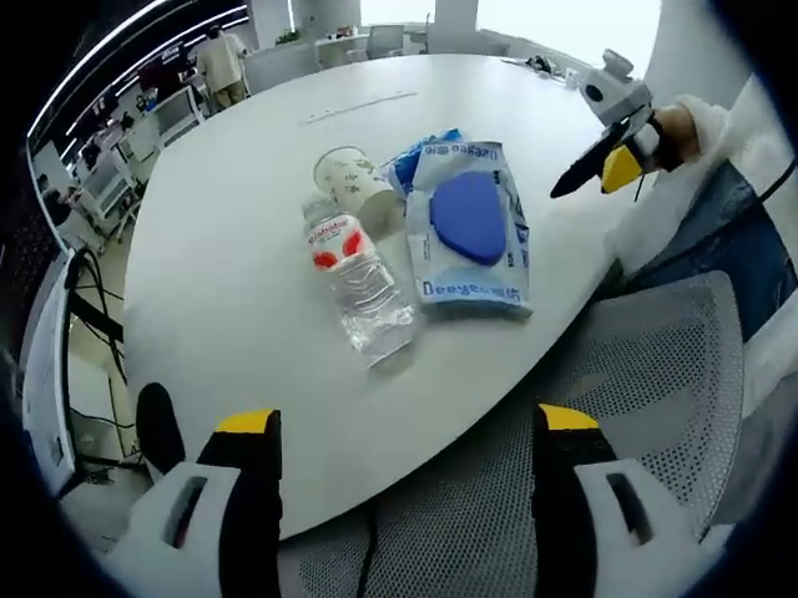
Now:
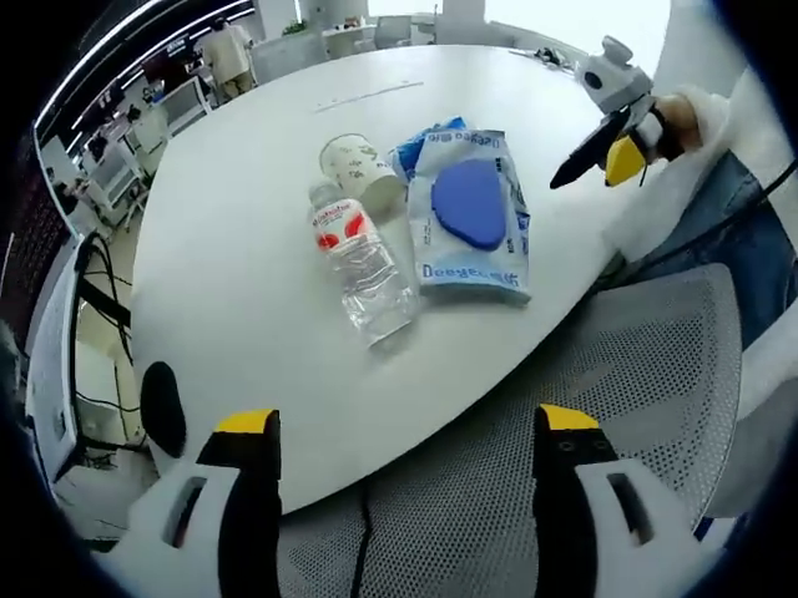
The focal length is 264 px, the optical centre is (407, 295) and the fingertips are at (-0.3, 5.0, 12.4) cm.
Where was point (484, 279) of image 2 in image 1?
[485, 295]
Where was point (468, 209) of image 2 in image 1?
[467, 223]
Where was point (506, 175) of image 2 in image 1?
[505, 187]
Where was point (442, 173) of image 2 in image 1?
[439, 187]
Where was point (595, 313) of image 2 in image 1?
[596, 322]
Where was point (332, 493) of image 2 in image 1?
[338, 516]
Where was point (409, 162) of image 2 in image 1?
[406, 175]
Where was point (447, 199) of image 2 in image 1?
[445, 213]
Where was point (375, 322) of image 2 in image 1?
[376, 342]
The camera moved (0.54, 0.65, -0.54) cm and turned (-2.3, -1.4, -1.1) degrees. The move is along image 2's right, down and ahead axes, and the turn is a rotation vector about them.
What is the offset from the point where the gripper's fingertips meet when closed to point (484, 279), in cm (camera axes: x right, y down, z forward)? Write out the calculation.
Same point in image 1: (485, 295)
Lens distortion: small
With the camera's turn undone = (485, 295) rotated by (2.3, 1.4, 1.1) degrees = (492, 286)
Disparity in x = 492 − 484 = 8 px, too small to triangulate
Estimated depth ≈ 22.0 cm
Right of the camera ≈ 6.6 cm
Down from the camera ≈ -1.4 cm
From the fingertips = (right, down, depth) − fingertips = (6.6, -1.4, 22.0) − (-0.3, 5.0, 12.4) = (6.9, -6.4, 9.6) cm
Between the fingers? no
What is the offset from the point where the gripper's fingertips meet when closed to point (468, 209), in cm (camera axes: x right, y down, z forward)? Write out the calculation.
Same point in image 1: (467, 223)
Lens distortion: small
With the camera's turn undone = (467, 223) rotated by (2.3, 1.4, 1.1) degrees = (476, 212)
Disparity in x = 476 − 468 = 8 px, too small to triangulate
Estimated depth ≈ 24.7 cm
Right of the camera ≈ 6.0 cm
Down from the camera ≈ -8.5 cm
From the fingertips = (right, down, depth) − fingertips = (6.0, -8.5, 24.7) − (-0.3, 5.0, 12.4) = (6.3, -13.5, 12.3) cm
Between the fingers? no
